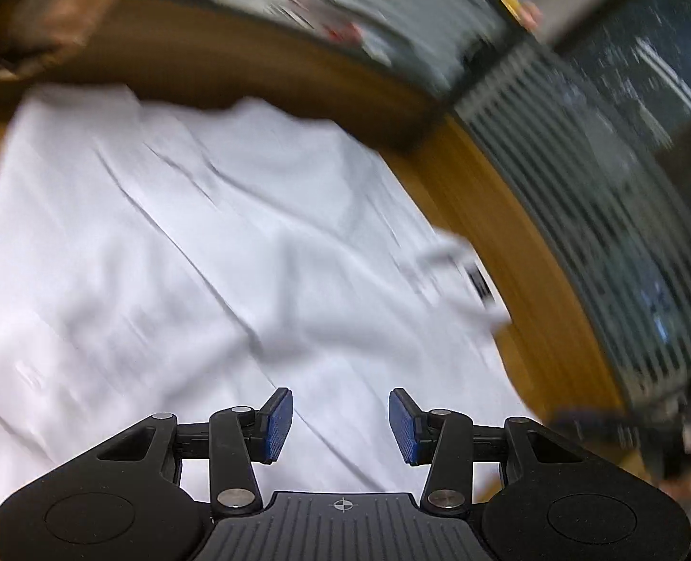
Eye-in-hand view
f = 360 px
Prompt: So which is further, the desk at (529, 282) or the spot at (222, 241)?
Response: the desk at (529, 282)

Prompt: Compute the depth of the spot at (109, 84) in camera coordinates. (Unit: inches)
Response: 10.6 inches

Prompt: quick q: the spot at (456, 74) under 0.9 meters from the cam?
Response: yes

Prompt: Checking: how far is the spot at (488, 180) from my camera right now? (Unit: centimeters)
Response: 51.3 centimeters

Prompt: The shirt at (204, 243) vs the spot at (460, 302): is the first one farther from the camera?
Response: no

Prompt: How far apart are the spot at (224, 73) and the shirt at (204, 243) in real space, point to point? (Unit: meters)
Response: 0.220 meters

